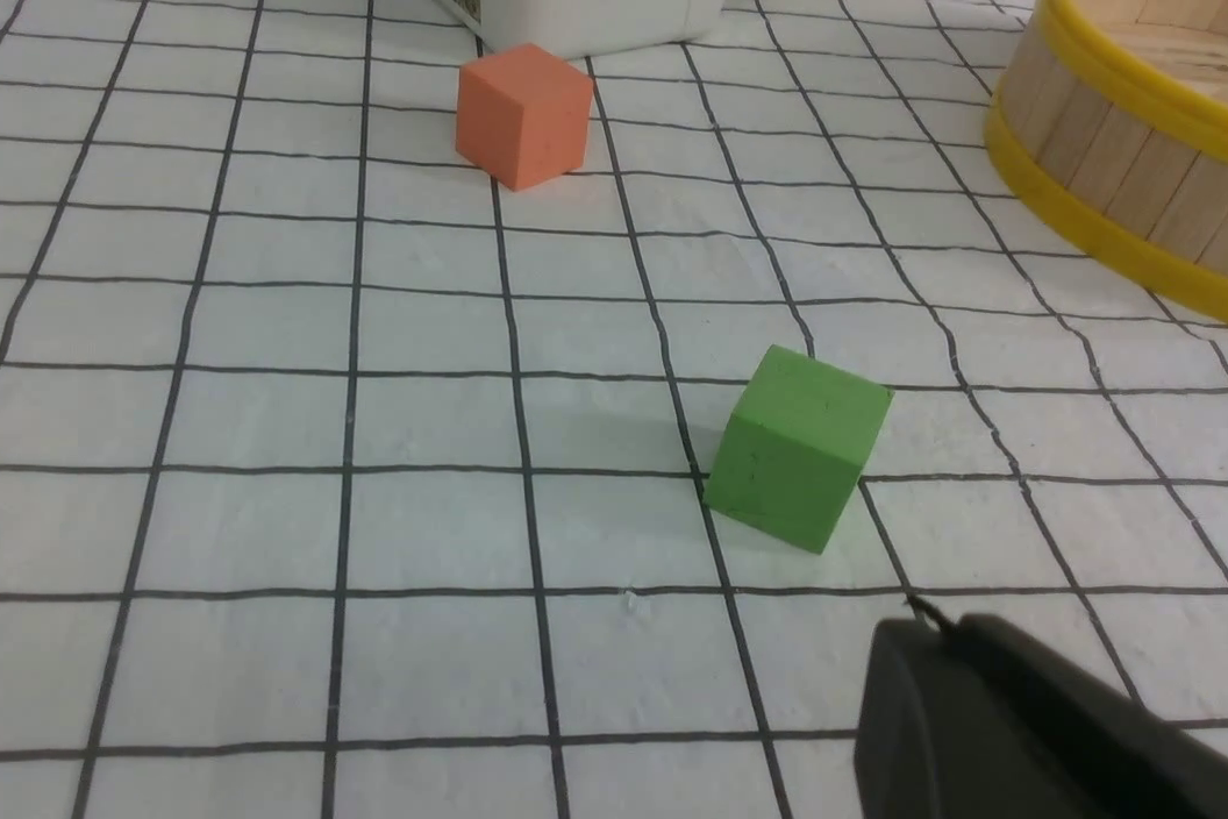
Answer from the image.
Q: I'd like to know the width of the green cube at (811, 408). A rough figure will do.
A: 3 centimeters
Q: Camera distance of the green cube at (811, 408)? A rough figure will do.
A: 27 centimeters
